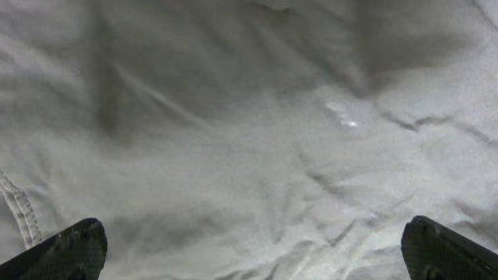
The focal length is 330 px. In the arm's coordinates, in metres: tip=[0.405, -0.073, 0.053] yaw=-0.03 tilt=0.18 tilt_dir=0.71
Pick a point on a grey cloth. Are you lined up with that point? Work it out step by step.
Grey cloth: pixel (249, 96)
Where the gripper would land: (237, 147)
Error right in the image ≈ 0.005 m
Error up in the image ≈ 0.024 m
Image right, in the arm's axes = (cos(yaw), sin(yaw)) = (cos(-0.03), sin(-0.03)) = (1.000, -0.030)
Image up, in the arm's axes = (-sin(yaw), cos(yaw)) = (0.030, 1.000)
Move = error right × image right + error up × image up = 0.005 × (1.000, -0.030) + 0.024 × (0.030, 1.000) = (0.006, 0.024) m
Target = tip + move = (0.405, -0.073) + (0.006, 0.024) = (0.411, -0.049) m
Distance to move = √(0.006² + 0.024²) = 0.025 m
Lined up (within 0.02 m)? 0.025 ≥ 0.02, so no
